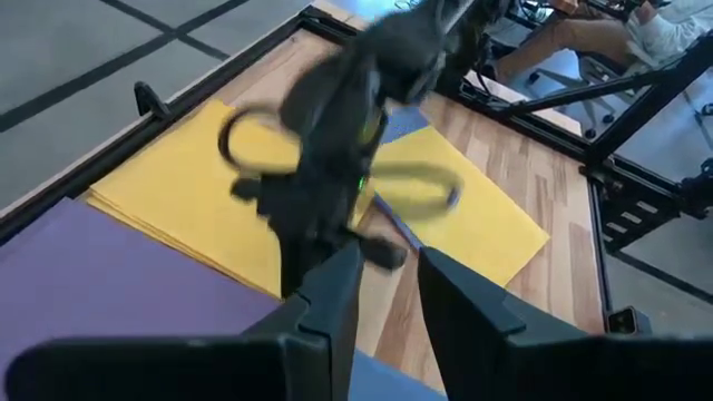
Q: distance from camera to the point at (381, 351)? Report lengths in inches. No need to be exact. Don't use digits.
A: Seventeen inches.
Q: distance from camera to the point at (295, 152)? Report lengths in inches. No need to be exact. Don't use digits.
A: Twenty-three inches.
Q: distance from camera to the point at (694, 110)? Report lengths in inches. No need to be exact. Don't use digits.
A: One hundred fifty inches.
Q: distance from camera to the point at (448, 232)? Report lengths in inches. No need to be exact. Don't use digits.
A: Twenty-three inches.
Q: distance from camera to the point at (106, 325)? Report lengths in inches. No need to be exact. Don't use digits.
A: Fourteen inches.
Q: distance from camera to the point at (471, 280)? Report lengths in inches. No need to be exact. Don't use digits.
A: Three inches.
